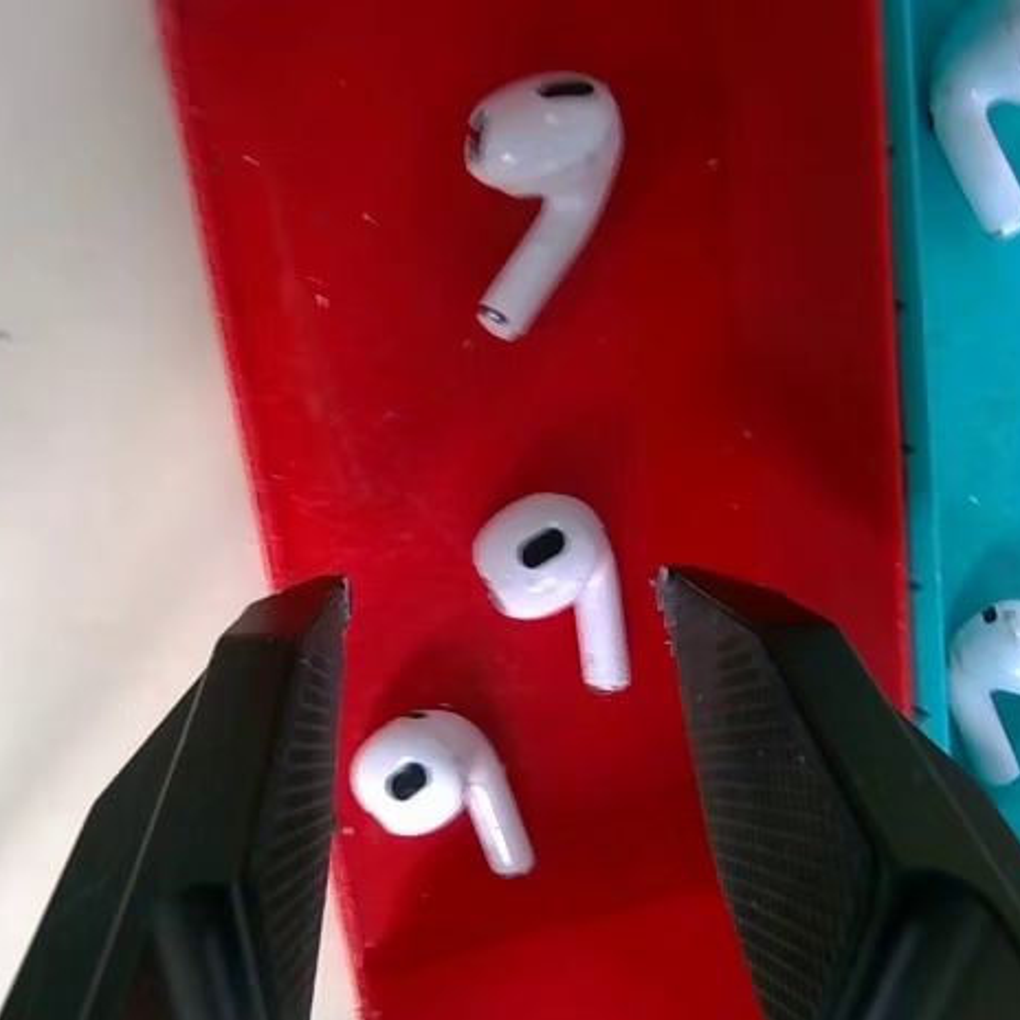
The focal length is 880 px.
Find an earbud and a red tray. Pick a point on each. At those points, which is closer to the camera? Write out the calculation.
Earbud: pixel (546, 137), depth ≈ 10.4 cm
Red tray: pixel (702, 383), depth ≈ 12.4 cm
Compare the depths: 10.4 < 12.4
Answer: earbud
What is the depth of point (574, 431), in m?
0.124
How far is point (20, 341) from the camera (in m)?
0.115
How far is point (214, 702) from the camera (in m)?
0.072
